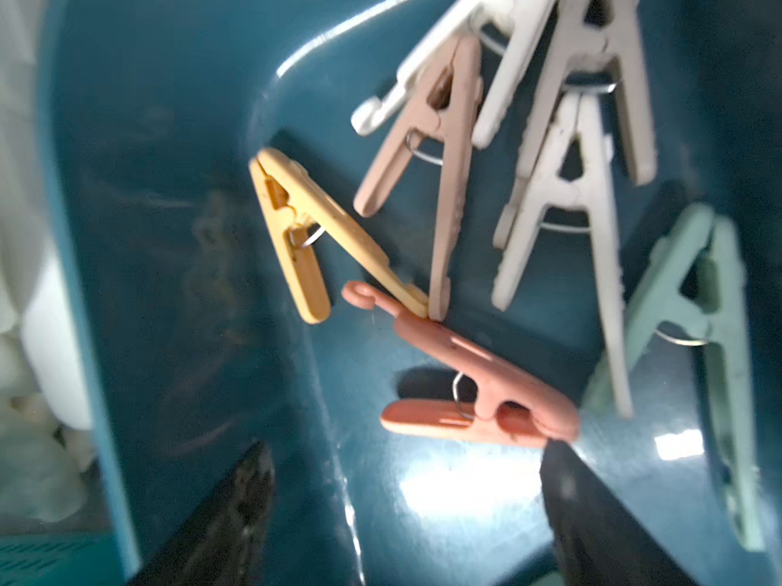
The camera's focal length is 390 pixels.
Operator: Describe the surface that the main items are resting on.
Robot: They are resting on the shiny, dark blue bottom of a bin or tray.
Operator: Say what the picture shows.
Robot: Several plastic clothespins in different colours lie in a dark blue container, with two dark gripper fingers at the bottom of the view.
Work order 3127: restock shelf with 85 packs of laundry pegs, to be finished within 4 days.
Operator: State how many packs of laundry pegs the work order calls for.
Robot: The work order calls for 85 packs of laundry pegs.
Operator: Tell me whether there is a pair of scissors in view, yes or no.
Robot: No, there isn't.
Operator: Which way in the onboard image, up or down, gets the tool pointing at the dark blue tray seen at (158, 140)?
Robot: Up
